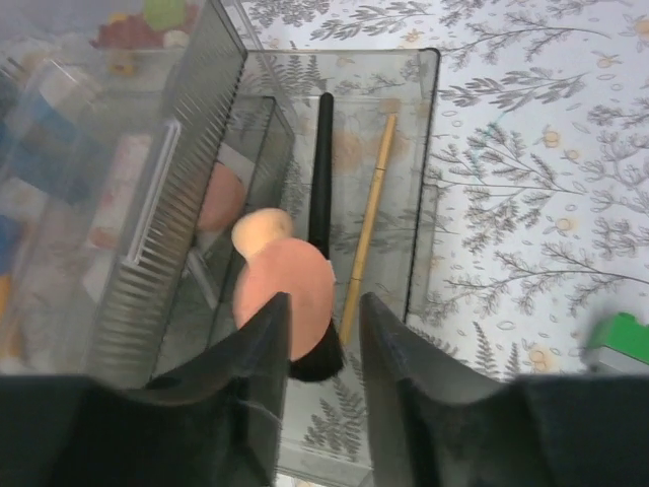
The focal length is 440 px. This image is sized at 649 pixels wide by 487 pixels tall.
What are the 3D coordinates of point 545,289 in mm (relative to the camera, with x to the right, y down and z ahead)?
(148, 31, 293)

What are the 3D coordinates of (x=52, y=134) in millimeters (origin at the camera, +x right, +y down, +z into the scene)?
(-238, -95, 382)

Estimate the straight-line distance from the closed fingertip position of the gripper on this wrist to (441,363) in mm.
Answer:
68

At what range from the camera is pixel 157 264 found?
0.207 m

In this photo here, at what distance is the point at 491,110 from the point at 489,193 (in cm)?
7.0

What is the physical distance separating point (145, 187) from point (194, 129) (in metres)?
0.047

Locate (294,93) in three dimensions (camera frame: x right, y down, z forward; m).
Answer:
(-0.027, -0.133, 0.391)

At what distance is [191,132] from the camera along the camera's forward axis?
0.223m

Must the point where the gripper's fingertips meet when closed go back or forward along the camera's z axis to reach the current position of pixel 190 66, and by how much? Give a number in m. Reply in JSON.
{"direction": "forward", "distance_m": 0.071}

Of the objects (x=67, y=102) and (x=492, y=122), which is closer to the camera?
(x=492, y=122)

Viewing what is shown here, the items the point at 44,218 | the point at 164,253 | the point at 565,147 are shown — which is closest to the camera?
the point at 164,253

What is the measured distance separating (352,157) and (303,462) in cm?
23.0

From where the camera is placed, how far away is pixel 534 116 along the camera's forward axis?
332 mm

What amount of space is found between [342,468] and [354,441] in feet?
0.061

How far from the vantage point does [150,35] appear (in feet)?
1.400

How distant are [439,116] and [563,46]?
111 mm

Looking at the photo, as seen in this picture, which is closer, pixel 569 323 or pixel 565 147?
pixel 569 323

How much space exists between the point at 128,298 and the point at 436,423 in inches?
6.97

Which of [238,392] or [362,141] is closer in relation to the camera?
[238,392]

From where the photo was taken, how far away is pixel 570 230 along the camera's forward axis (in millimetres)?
301

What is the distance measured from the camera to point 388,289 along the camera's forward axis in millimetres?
318

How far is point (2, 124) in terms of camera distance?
457 millimetres

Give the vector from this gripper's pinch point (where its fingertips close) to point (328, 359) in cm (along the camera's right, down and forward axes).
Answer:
(0.2, 4.6, 10.0)

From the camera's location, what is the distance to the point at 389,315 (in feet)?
0.379

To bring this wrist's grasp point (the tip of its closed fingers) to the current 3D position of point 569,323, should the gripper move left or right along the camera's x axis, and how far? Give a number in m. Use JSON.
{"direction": "right", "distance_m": 0.160}

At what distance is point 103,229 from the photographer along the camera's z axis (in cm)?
37.7

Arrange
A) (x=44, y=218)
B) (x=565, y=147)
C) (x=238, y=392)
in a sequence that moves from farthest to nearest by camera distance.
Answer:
(x=44, y=218) → (x=565, y=147) → (x=238, y=392)
